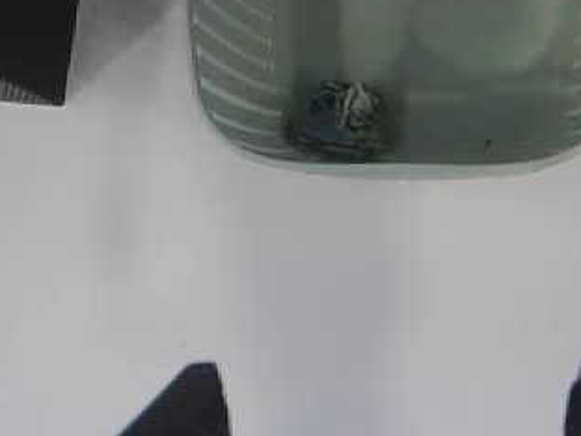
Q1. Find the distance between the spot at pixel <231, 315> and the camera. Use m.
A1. 0.399 metres

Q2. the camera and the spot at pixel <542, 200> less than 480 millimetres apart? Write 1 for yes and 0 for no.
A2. 1

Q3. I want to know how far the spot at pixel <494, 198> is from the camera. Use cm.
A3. 38.0 centimetres

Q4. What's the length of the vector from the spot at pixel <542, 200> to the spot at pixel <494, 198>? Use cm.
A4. 2.0 centimetres

